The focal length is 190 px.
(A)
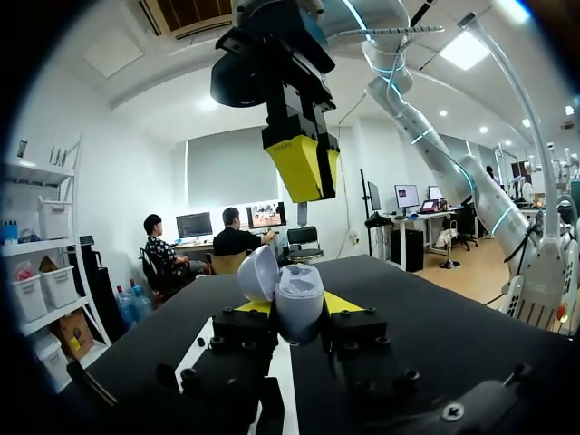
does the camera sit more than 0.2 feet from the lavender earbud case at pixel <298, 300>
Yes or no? yes
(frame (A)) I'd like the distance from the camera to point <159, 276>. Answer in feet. roughly 5.0 feet
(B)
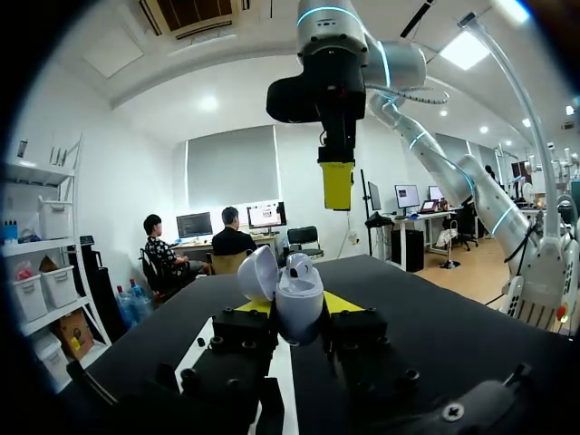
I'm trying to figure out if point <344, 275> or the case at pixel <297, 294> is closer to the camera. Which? the case at pixel <297, 294>
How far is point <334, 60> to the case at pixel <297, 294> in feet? roughly 0.7 feet
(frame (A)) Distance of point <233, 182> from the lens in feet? roughly 9.3 feet
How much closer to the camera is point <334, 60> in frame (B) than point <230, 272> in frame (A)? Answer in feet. 4.6 feet
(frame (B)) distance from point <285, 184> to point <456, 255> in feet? roughly 9.7 feet
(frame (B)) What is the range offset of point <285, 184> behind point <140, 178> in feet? roughly 3.3 feet
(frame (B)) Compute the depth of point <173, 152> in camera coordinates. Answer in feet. roughly 9.0 feet
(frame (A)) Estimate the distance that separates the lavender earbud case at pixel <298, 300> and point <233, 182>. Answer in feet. roughly 9.9 feet
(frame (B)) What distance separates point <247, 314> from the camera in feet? roughly 0.3 feet
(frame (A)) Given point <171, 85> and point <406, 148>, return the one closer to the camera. point <171, 85>
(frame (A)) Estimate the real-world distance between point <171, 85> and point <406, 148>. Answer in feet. roughly 12.1 feet
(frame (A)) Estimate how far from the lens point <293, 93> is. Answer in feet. roughly 0.3 feet
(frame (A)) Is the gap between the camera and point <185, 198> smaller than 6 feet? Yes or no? no
